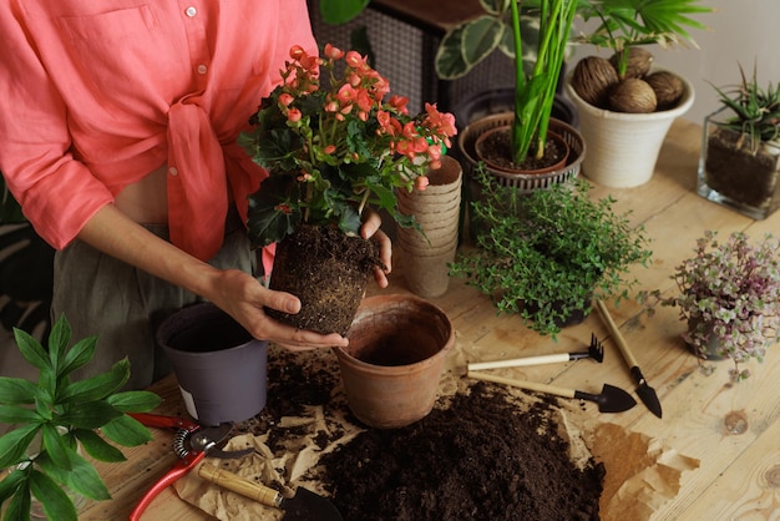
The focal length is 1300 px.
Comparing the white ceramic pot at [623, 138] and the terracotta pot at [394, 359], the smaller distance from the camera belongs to the terracotta pot.
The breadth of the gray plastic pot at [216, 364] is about 0.14 meters.
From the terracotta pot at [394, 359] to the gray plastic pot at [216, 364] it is 0.23 meters.
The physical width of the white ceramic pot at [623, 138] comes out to 0.18 meters.
